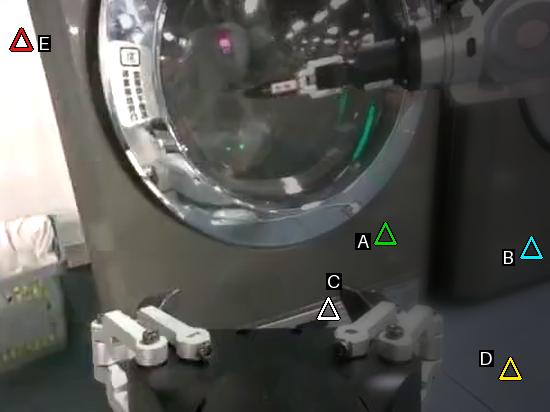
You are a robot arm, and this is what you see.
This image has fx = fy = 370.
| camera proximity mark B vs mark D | mark D |
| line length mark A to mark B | 16.5 inches |
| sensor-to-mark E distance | 43.9 inches |
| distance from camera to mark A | 29.6 inches |
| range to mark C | 28.1 inches |
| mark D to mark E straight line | 60.8 inches |
